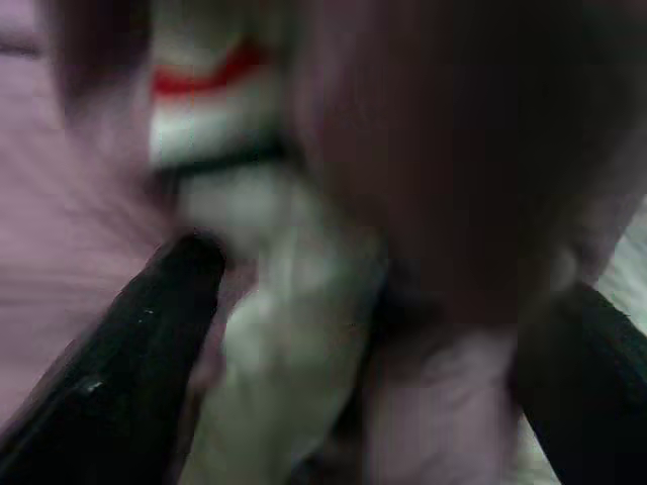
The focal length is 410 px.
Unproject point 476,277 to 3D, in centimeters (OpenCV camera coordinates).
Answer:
(2.9, 0.7, 8.0)

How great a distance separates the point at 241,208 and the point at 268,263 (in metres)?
0.012

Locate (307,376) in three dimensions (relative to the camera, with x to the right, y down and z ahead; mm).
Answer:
(-4, 28, 85)

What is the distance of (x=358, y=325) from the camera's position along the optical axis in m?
0.084

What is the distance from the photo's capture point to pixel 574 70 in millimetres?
71

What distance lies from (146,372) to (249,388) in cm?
2.6

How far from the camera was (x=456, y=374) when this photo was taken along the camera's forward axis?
3.30 inches

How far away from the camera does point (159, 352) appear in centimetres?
6.8

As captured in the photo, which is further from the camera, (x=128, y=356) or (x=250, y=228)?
(x=250, y=228)

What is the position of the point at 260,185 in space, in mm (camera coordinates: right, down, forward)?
(-13, -11, 79)

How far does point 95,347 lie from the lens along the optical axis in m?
0.060

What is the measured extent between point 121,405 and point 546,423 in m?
0.075

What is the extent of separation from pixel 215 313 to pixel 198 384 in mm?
16

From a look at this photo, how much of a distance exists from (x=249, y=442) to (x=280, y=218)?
0.048 m

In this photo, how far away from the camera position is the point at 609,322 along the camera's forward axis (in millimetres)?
72

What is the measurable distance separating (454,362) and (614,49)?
0.062m

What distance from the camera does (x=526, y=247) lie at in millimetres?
77

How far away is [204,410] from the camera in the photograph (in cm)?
8.7

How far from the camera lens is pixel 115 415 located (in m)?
0.059

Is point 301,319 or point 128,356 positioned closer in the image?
point 128,356

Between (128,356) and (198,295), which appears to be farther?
(198,295)
